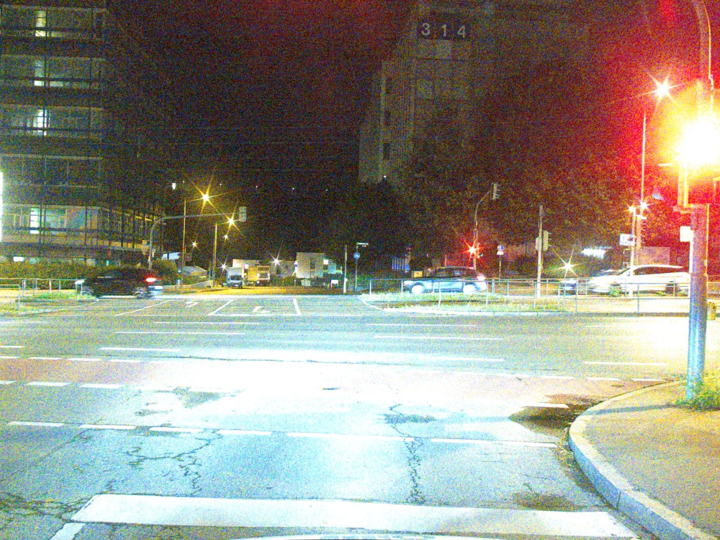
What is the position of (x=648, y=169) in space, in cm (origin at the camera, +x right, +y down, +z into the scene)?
(1989, -658, 5061)

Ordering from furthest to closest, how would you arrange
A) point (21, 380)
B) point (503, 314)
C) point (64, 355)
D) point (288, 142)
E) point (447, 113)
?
point (447, 113), point (288, 142), point (503, 314), point (64, 355), point (21, 380)

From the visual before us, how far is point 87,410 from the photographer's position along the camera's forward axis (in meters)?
7.73

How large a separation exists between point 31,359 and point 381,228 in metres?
47.0

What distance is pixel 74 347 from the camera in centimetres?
1368

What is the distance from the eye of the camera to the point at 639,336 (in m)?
17.8

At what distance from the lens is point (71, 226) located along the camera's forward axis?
58.2 metres

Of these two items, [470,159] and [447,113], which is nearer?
[447,113]

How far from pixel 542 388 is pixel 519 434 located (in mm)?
3124

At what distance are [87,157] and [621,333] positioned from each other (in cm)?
4964

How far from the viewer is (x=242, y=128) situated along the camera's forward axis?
27591 mm

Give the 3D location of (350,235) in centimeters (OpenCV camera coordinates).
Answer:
(-80, -267, 5916)

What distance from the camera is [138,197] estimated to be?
229 ft

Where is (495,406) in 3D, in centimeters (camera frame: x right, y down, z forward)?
(162, 156, 874)

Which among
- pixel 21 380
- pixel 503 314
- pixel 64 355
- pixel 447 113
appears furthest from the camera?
pixel 447 113

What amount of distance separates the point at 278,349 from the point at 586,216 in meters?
41.9

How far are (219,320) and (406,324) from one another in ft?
18.4

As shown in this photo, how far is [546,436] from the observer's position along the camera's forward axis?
7.24 meters

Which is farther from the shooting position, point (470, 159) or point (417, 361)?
point (470, 159)

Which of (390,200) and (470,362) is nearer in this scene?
(470,362)

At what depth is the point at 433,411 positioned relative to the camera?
8.27 m

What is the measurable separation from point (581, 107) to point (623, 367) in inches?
1684

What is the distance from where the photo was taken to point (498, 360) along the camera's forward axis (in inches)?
518
